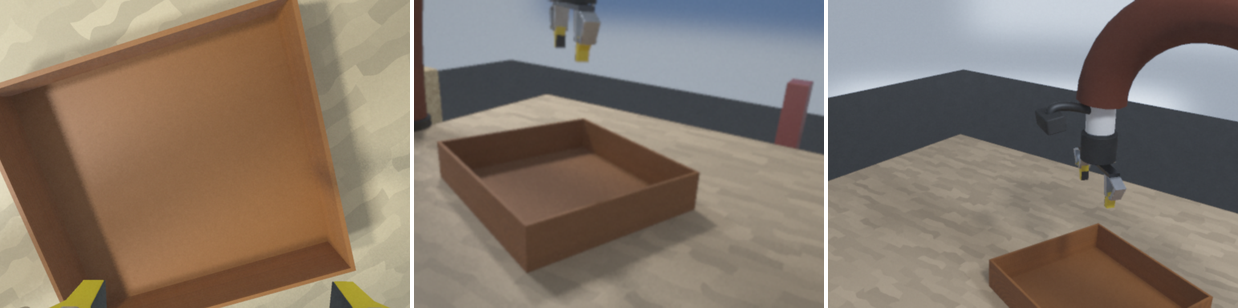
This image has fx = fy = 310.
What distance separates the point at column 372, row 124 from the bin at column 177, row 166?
~205 mm.
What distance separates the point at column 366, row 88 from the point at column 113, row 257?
~318 mm.
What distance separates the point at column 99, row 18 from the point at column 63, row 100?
~87 mm.
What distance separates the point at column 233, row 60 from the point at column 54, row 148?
~200 mm.
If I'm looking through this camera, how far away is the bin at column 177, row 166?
~320 mm.
